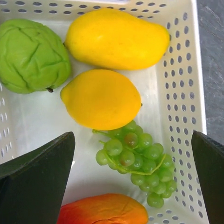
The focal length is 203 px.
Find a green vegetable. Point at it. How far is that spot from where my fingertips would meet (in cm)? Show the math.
Where the fingertips would meet: at (133, 137), depth ≈ 14.9 cm
Green vegetable: at (30, 55), depth ≈ 16.8 cm
Forward = object depth − fingertip depth = 16.8 − 14.9 = 1.9 cm
Right of the fingertips ≈ -8.7 cm
Down from the fingertips ≈ -6.6 cm
Total distance = √(forward² + right² + down²) = √(1.9² + (-8.7)² + (-6.6)²) = 11.1 cm
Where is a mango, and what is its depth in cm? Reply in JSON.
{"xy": [116, 39], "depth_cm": 21.0}
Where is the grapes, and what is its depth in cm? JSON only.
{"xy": [137, 159], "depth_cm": 24.3}
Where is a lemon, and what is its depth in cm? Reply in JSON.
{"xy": [100, 99], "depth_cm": 20.2}
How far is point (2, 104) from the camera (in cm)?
19.3
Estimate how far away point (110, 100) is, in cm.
20.7
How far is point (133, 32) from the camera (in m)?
0.216
